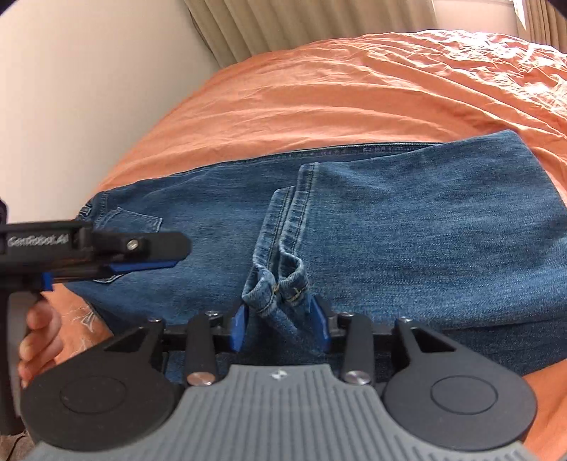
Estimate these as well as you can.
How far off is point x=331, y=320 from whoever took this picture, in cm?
9.8 cm

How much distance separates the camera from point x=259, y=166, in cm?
29.3 cm

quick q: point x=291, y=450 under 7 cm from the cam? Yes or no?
Yes

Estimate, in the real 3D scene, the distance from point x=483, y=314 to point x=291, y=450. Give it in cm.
13.7 cm

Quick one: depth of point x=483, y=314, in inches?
4.4 in

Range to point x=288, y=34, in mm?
1211 mm

